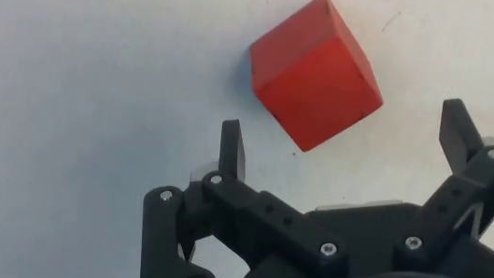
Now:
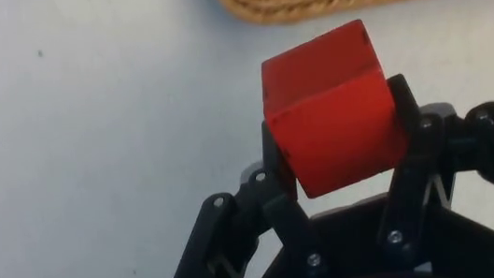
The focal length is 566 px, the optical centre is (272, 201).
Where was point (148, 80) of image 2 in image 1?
out of view
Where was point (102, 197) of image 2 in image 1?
out of view
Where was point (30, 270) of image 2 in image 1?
out of view
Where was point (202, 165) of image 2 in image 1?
out of view
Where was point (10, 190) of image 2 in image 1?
out of view
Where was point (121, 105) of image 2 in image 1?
out of view
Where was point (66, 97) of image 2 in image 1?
out of view
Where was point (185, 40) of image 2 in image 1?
out of view
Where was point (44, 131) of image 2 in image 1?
out of view
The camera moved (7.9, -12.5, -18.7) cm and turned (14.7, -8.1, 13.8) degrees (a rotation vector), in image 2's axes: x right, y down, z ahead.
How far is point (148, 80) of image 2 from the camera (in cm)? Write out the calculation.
Match in image 1: out of view, so can't triangulate
Estimated depth ≈ 41.4 cm
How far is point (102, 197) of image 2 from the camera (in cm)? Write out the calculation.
Match in image 1: out of view, so can't triangulate
Estimated depth ≈ 45.3 cm
